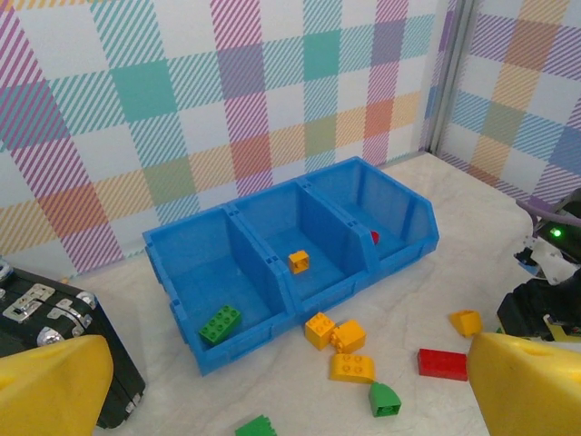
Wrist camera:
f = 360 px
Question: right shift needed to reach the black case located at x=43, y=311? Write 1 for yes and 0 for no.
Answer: 0

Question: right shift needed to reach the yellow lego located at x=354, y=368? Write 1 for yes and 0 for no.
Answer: 1

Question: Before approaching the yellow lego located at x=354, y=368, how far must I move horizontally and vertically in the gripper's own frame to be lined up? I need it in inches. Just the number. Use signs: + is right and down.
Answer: [3.8, 12.9]

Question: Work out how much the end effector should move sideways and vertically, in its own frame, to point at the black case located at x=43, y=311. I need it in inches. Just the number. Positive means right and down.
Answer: [-9.3, 6.2]

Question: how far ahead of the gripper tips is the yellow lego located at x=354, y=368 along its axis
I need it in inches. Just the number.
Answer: 11.1

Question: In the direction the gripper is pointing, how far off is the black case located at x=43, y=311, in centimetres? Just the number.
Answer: 20.1

